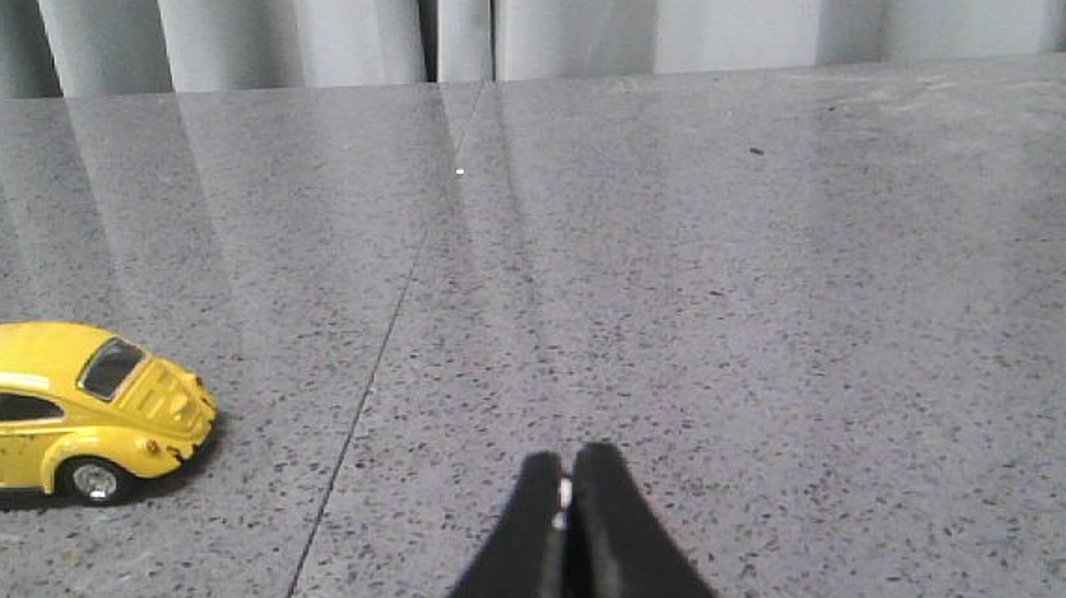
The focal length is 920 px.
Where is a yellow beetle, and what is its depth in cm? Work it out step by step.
Pixel: (83, 413)
Edge pixels: (95, 327), (95, 503)
Span in pixels = 503 - 327 = 176 px
True span ≈ 5.0 cm
Depth = focal length · true span / span in pixels = 920 · 5.0 / 176 = 26.1 cm
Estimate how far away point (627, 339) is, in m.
0.324
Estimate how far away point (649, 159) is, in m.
0.500
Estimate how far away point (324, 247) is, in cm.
41.1
